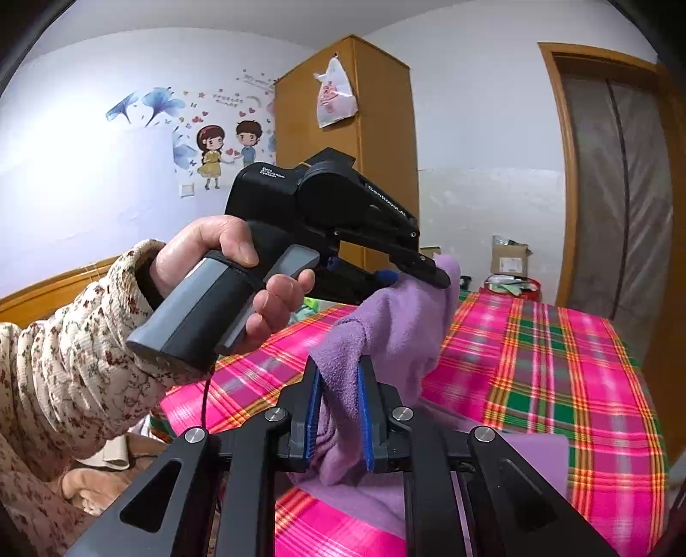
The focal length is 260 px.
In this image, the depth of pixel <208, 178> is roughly 144.8 centimetres.
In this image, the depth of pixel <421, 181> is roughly 157.7 centimetres.
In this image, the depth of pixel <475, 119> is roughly 116.0 centimetres.
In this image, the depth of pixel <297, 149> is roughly 149.7 centimetres.
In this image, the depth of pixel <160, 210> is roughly 126.6 centimetres.
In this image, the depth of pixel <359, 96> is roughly 108.3 centimetres.
